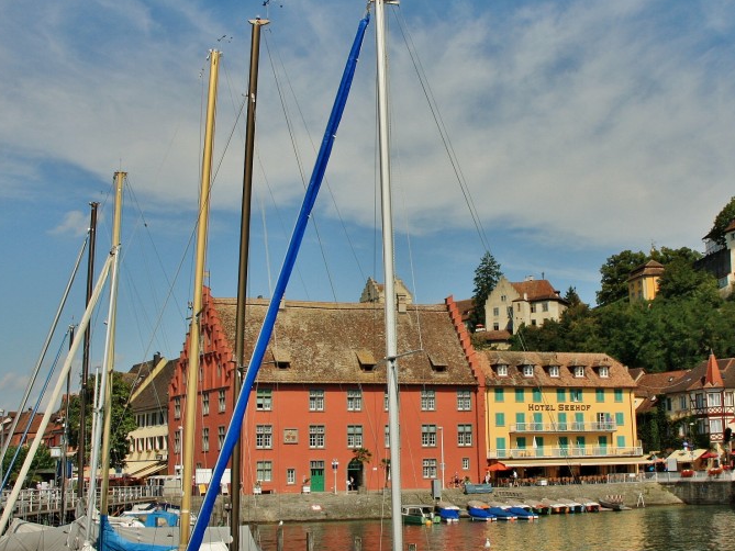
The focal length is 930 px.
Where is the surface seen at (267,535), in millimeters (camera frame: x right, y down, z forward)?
(-6322, 16510, 59430)

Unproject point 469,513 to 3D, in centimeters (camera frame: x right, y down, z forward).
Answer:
(774, 1803, 6995)

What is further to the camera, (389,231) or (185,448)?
(185,448)

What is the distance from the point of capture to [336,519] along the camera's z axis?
6977cm

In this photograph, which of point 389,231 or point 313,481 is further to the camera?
point 313,481

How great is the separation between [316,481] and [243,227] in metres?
54.6

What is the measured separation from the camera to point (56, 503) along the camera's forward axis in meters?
58.6

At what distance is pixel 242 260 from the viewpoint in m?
26.8

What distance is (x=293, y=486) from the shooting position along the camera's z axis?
77596 mm

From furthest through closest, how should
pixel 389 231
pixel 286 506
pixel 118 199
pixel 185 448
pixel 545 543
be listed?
pixel 286 506, pixel 545 543, pixel 118 199, pixel 185 448, pixel 389 231

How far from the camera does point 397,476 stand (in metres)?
16.8

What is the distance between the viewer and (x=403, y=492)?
249 feet

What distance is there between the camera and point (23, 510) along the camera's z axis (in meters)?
54.4

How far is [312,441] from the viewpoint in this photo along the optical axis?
260 feet

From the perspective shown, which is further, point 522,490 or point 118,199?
point 522,490

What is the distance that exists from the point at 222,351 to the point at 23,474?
2108 inches

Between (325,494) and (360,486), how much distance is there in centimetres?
758

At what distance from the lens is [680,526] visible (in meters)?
58.3

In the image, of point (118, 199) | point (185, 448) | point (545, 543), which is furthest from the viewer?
point (545, 543)

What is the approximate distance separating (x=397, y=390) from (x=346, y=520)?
54740 mm

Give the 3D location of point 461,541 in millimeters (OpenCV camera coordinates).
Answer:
(5392, 15206, 52688)

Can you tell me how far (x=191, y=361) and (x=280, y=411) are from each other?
54649 millimetres

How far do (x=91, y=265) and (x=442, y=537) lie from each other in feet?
84.6
